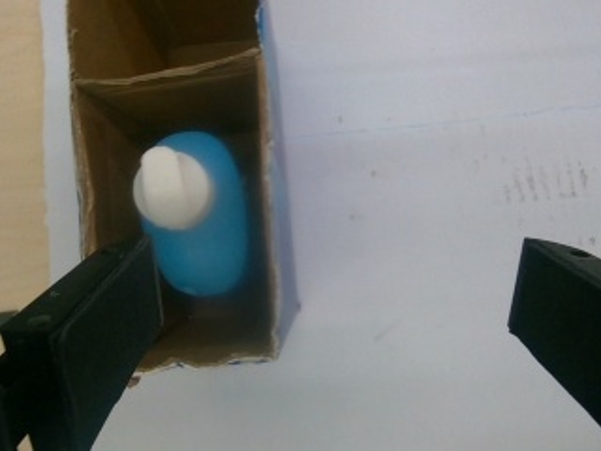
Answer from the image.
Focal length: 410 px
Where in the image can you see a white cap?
(x=175, y=188)
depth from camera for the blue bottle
About 0.185 metres.
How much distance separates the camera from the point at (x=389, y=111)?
It's 0.384 metres away.
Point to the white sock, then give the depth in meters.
There isn't a white sock in this view.
